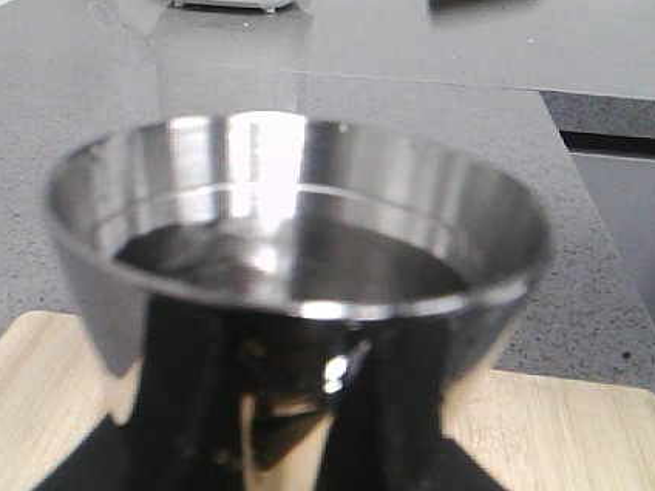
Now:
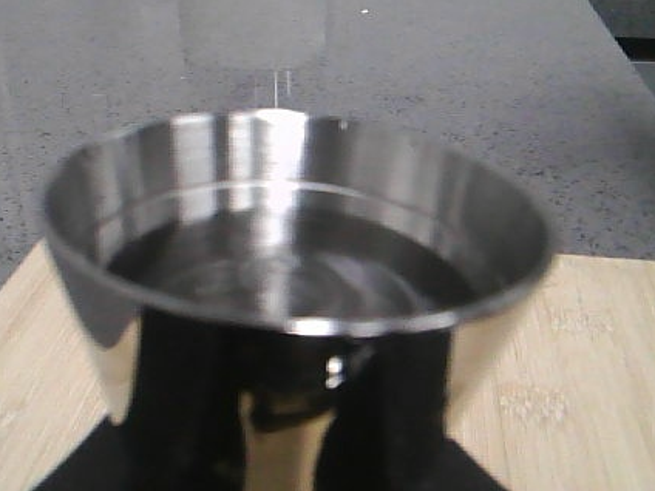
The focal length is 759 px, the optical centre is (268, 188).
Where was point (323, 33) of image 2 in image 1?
hidden
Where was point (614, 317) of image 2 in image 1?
[529, 437]
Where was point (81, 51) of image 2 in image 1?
[57, 127]
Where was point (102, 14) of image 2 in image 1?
[80, 87]
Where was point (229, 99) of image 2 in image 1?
hidden
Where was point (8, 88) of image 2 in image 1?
out of view
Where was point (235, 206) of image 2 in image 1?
moved
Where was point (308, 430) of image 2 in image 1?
moved
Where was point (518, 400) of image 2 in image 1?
out of view
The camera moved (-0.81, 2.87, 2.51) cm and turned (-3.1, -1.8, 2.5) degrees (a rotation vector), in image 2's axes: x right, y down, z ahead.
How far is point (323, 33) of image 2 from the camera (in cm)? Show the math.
In image 1: hidden, so can't triangulate
Estimated depth: about 59.7 cm
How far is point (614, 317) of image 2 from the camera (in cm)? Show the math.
In image 1: (529, 437)
Lens distortion: small
Corrected for the turn = (529, 437) rotated by (3.1, 1.8, -2.5) degrees = (561, 383)
Parallax in y = 383 - 317 = 66 px
Pixels from centre = 383 - 188 = 195 px
Depth = (focal length * move down - pixels from centre * move ahead) / parallax = (759 * 2.87 - 195 * 2.51) / 66 = (2178.33 - 489.45) / 66 = 1688.88 / 66 = 25.6 cm
